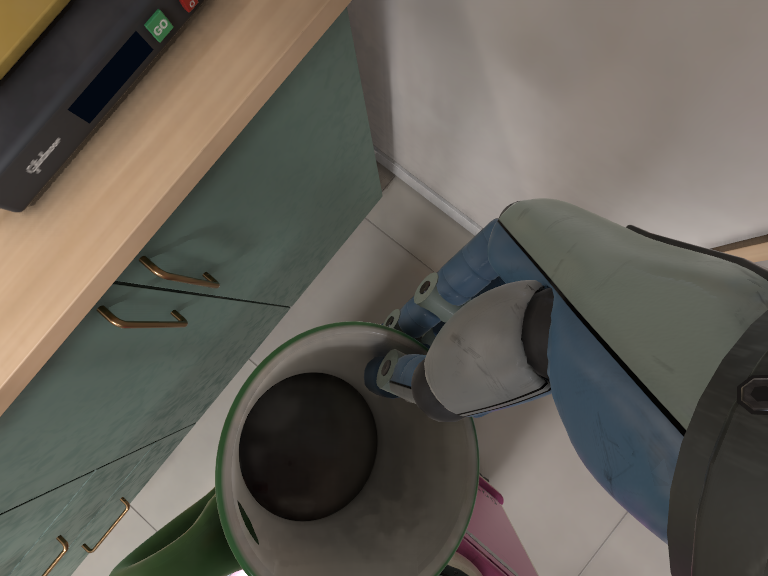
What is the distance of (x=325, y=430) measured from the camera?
0.195 m

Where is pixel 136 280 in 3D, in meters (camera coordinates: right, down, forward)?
(-0.322, -0.010, 0.501)

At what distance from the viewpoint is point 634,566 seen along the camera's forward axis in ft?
3.743

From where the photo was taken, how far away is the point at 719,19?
333 mm

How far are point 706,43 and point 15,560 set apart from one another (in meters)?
1.344

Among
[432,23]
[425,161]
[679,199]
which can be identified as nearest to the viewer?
[679,199]

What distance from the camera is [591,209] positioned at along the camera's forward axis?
2.309 ft

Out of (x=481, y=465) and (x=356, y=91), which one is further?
(x=481, y=465)

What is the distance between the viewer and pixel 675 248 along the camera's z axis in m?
0.066

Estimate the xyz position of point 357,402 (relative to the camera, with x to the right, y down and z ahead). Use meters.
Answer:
(-0.014, 0.061, 0.205)

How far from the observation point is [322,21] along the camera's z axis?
0.420 meters

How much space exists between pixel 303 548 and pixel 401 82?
82.8 centimetres

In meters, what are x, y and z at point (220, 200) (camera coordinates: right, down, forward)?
(-0.227, -0.122, 0.535)

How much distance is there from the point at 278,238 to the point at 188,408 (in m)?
0.573

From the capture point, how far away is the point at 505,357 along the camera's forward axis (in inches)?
3.00

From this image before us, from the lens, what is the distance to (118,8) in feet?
1.178

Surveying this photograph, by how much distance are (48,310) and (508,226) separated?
477 mm

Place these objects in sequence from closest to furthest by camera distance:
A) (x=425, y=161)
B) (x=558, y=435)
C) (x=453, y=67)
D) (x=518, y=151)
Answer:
(x=453, y=67)
(x=518, y=151)
(x=425, y=161)
(x=558, y=435)

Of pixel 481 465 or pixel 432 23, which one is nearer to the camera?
pixel 432 23

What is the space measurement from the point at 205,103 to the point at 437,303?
396 millimetres

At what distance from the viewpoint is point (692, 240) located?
0.590 metres

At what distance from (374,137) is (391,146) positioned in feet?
0.239

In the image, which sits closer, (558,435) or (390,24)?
(390,24)
